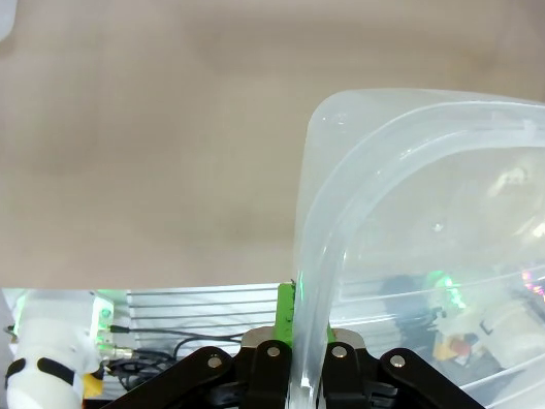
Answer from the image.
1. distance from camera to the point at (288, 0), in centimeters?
29.5 cm
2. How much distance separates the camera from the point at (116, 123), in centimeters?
31.9 cm
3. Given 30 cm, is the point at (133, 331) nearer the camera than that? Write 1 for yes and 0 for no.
0
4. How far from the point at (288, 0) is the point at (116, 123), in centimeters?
19.0 cm
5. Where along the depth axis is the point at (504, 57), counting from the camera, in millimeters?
362 mm
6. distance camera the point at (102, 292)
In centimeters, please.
56.5 cm
